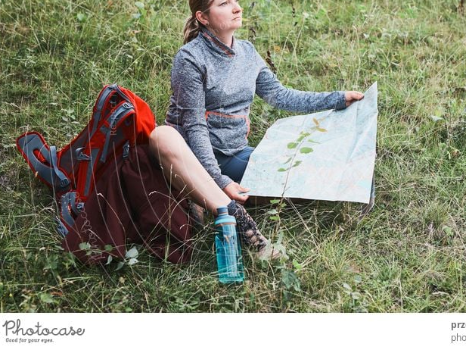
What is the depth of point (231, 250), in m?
2.65
